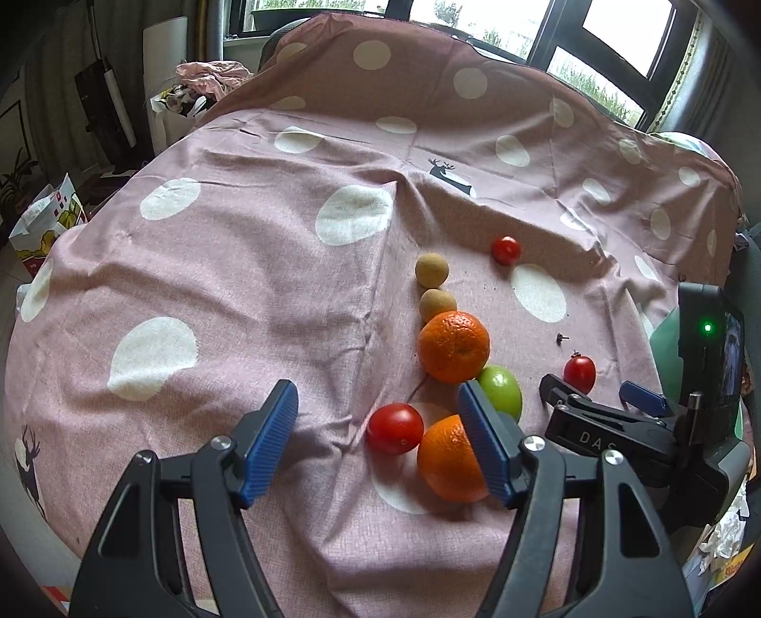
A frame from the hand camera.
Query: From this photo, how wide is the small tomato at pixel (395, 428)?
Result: approximately 28 mm
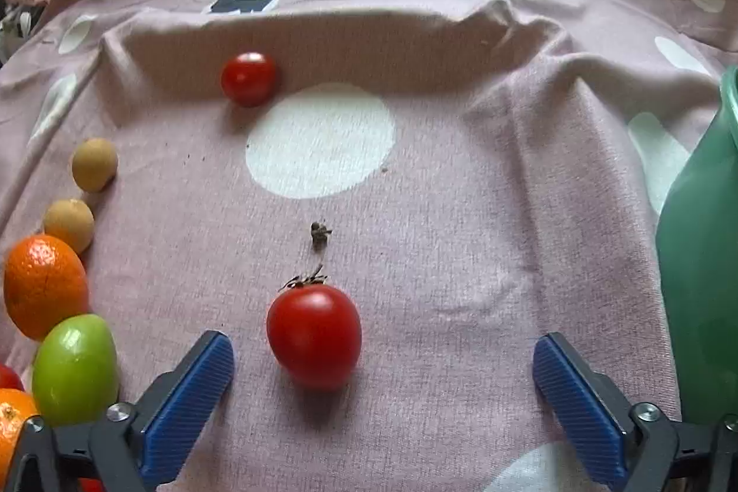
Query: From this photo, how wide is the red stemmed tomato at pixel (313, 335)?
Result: approximately 30 mm
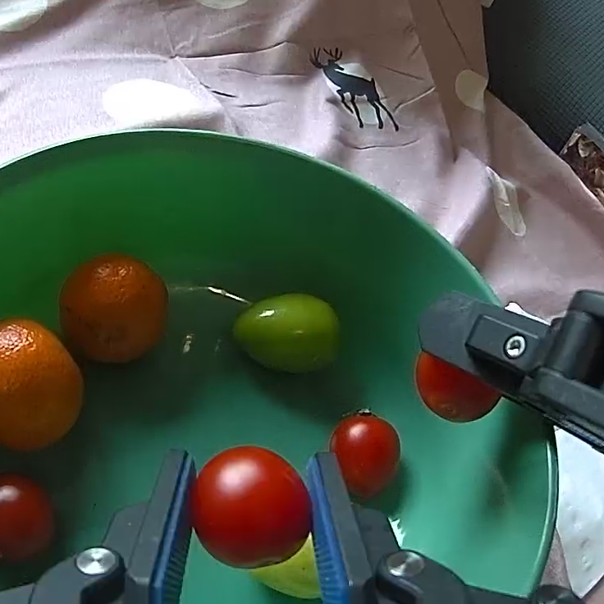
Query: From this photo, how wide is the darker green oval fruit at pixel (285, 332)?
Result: approximately 44 mm
